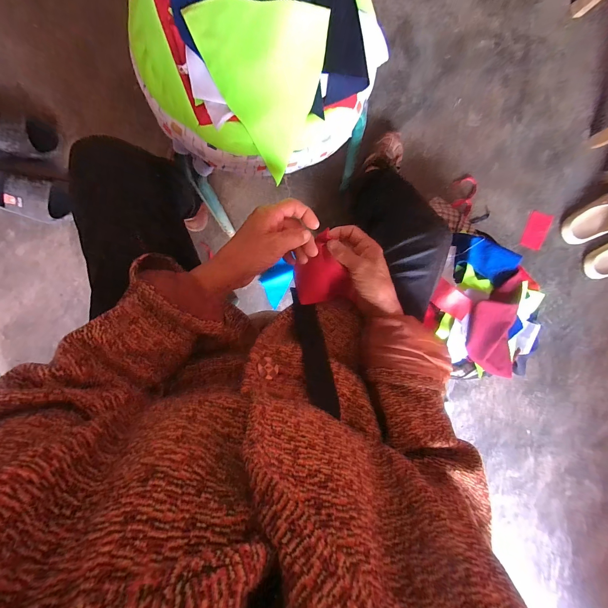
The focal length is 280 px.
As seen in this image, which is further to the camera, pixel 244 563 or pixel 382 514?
pixel 382 514

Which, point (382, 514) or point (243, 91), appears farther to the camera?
point (243, 91)

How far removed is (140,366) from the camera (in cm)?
28.0

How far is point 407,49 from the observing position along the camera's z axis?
0.727 metres

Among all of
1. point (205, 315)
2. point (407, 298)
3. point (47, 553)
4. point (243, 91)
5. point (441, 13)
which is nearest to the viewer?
point (47, 553)

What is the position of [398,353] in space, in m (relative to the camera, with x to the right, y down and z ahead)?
(0.113, 0.059, 0.339)

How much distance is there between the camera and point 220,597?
0.352ft

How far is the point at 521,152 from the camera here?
757 mm

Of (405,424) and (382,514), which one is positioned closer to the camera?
(382,514)

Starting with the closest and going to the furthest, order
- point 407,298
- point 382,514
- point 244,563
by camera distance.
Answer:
1. point 244,563
2. point 382,514
3. point 407,298

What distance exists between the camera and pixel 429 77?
29.29 inches

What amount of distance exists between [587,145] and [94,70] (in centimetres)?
135.6

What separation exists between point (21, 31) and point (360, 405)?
1202 millimetres

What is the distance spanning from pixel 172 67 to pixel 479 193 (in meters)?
0.783

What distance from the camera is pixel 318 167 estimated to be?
71.3 centimetres

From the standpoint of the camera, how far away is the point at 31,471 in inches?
6.25

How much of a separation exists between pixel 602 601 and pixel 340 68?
1.649 meters

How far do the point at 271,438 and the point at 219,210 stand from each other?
465 millimetres

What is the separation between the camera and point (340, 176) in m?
0.692

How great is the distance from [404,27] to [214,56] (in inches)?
27.00

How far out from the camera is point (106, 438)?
0.210 metres

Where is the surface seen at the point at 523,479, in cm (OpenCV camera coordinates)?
(66.3, 53.2, 85.6)

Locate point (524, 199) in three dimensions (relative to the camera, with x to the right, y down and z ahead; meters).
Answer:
(0.594, -0.281, 0.761)
